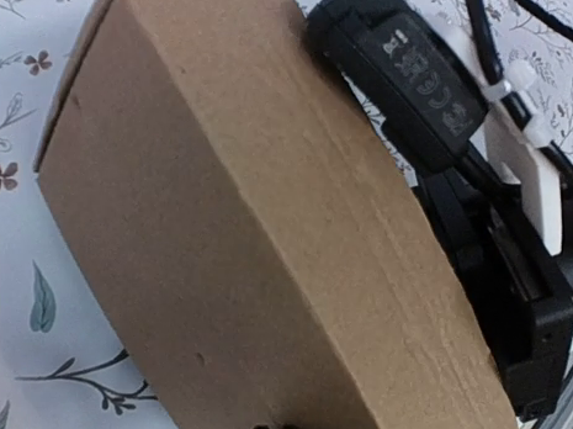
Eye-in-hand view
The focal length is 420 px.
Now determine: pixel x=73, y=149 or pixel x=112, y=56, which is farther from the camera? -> Pixel x=73, y=149.
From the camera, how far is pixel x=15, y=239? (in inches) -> 6 inches.
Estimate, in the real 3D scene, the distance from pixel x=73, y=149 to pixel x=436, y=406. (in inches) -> 5 inches.
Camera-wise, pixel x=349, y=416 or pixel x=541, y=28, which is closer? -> Pixel x=349, y=416.
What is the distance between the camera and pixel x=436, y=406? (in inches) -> 3 inches.
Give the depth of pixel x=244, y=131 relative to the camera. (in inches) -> 3 inches.
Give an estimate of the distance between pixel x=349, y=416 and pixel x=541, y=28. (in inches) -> 17 inches.
